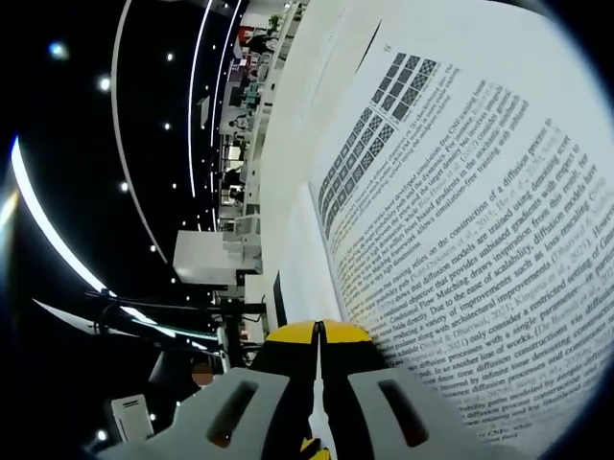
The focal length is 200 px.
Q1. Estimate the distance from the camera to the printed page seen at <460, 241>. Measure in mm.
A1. Approximately 48 mm

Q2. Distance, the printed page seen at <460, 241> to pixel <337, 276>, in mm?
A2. Approximately 86 mm

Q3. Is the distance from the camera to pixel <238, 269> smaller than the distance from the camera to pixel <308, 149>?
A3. No

